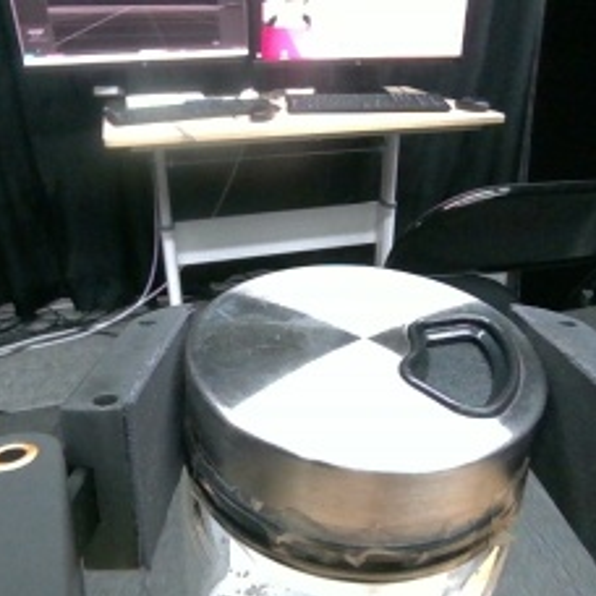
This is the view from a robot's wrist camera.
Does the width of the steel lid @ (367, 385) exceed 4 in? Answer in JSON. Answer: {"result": false}
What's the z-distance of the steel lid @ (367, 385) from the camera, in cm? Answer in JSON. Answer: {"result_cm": 8}
